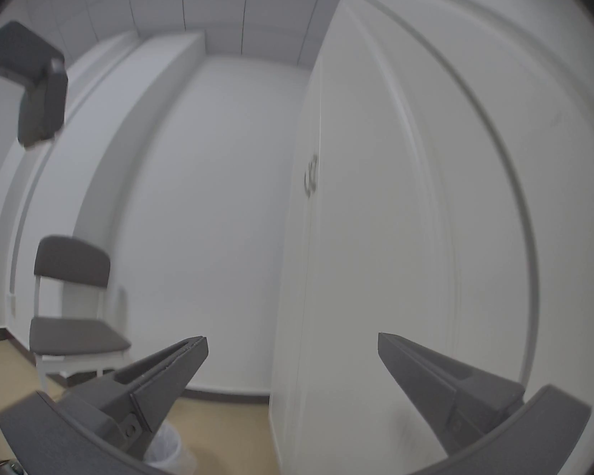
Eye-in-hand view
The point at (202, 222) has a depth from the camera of ninety-seven centimetres.
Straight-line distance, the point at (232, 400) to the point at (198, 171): one hundred thirty-seven centimetres.
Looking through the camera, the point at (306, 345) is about thirty-six centimetres away.
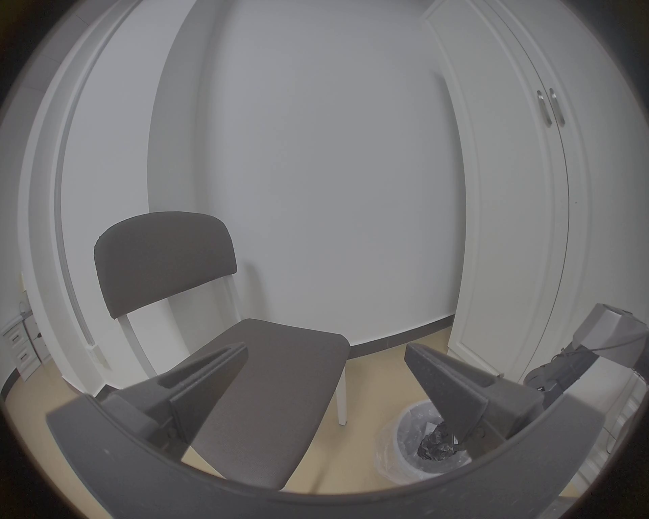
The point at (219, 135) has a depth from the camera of fifty-four centimetres.
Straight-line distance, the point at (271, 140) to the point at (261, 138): four centimetres.
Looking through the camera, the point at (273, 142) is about fifty-nine centimetres away.
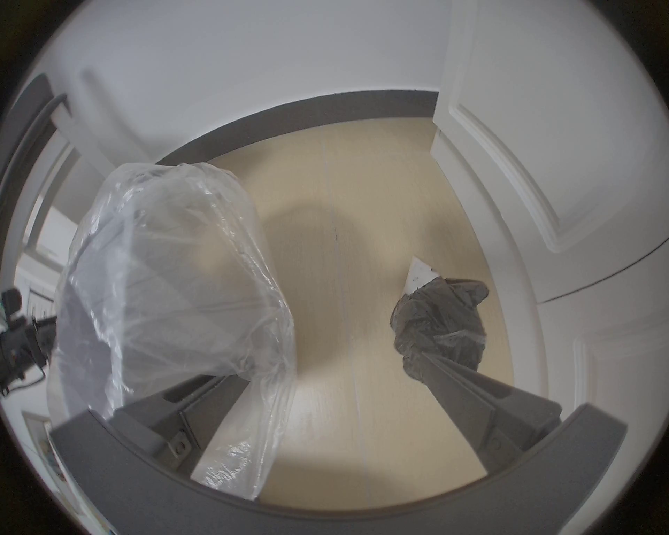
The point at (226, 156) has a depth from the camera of forty-eight centimetres.
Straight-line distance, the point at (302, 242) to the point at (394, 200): twenty centimetres.
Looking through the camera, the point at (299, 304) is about twenty-eight centimetres away.
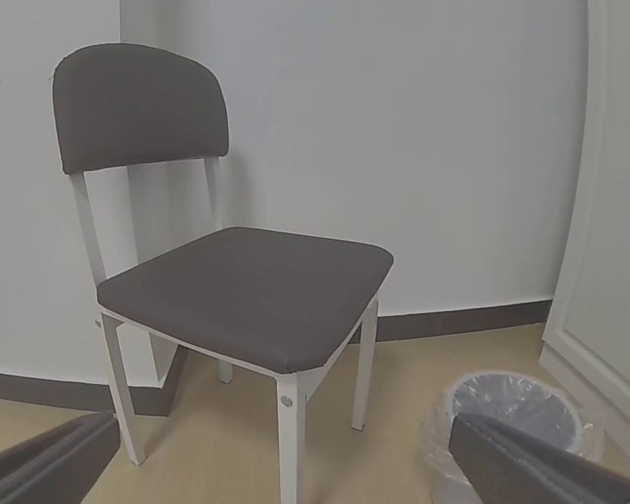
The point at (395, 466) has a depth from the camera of seventy-one centimetres.
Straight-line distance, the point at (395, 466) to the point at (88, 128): eighty-five centimetres.
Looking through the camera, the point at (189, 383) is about ninety-three centimetres away.
